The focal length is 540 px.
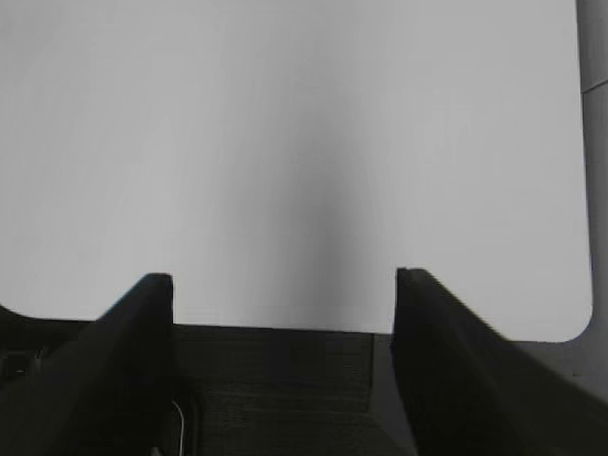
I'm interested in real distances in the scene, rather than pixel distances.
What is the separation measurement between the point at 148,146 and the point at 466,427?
0.325 metres

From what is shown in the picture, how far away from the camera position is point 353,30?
0.390m

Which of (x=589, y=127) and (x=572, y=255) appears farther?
(x=589, y=127)

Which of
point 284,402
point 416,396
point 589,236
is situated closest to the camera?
point 416,396

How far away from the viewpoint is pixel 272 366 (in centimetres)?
98.4

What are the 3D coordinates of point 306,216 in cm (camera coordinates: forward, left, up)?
(37.7, -0.2, 0.8)

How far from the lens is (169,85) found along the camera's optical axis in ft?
1.218

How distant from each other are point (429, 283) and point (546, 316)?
0.323 metres

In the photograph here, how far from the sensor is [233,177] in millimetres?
373

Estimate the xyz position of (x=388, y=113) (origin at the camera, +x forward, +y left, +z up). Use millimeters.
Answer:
(389, -61, 83)

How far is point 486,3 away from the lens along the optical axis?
0.403 metres

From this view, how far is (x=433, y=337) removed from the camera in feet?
0.310

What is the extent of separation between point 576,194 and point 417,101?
13.5 cm

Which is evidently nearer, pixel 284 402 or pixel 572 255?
pixel 572 255

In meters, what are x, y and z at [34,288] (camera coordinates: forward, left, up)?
(0.353, 0.175, -0.039)

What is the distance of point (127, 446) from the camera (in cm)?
8.8

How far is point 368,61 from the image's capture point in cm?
38.9

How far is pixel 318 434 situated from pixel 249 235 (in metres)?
0.713

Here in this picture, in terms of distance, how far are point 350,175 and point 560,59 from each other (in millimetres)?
184

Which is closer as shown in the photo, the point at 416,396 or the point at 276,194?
the point at 416,396

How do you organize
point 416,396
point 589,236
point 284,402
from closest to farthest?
point 416,396 < point 589,236 < point 284,402

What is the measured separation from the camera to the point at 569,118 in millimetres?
405

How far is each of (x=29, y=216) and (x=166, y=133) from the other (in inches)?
4.11
